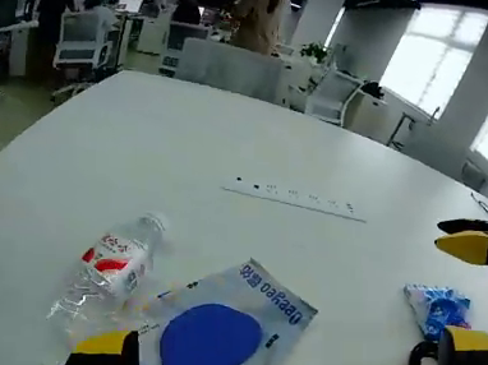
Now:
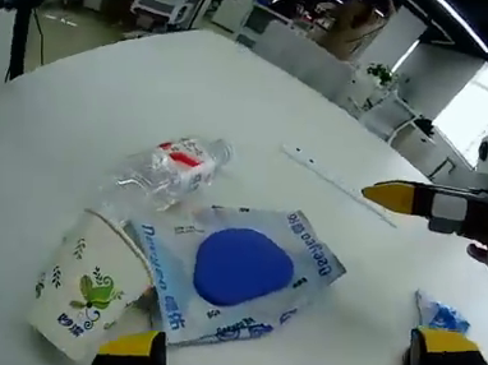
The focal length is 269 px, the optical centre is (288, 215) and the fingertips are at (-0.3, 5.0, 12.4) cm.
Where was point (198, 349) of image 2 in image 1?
out of view
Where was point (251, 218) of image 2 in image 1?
[202, 291]
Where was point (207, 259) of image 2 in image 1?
[171, 353]
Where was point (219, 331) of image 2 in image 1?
out of view
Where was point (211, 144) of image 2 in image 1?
[136, 229]
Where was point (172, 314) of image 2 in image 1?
out of view
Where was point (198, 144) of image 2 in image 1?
[121, 238]
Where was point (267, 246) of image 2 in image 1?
[227, 315]
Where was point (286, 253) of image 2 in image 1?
[249, 314]
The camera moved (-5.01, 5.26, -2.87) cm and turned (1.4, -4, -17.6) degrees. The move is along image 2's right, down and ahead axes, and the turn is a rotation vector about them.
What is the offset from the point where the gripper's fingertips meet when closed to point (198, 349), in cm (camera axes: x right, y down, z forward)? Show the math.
In image 1: out of view, so can't triangulate
Estimated depth ~ 18.4 cm
Right of the camera ~ -7.1 cm
Down from the camera ~ 10.5 cm
Offset = (right, down, depth) - fingertips = (-7.1, 10.5, 18.4) - (-0.3, 5.0, 12.4) = (-6.8, 5.5, 6.0) cm
Between the fingers? no
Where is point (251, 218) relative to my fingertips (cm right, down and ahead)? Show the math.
In image 1: (202, 291)
Lens distortion: small
With the camera's turn undone = (202, 291) rotated by (-1.4, 4, 17.6) degrees = (202, 270)
Disparity in y = 270 - 218 = 52 px
Pixels from centre = 270 - 215 = 55 px
Depth = (focal length * move down - pixels from centre * move ahead) / disparity = (269 * 5.26 - 55 * (-2.87)) / 52 = (1414.94 - (-157.85)) / 52 = 1572.79 / 52 = 30.2 cm
Right of the camera ~ -4.3 cm
Down from the camera ~ 0.4 cm
Offset = (right, down, depth) - fingertips = (-4.3, 0.4, 30.2) - (-0.3, 5.0, 12.4) = (-4.0, -4.6, 17.8) cm
Between the fingers? no
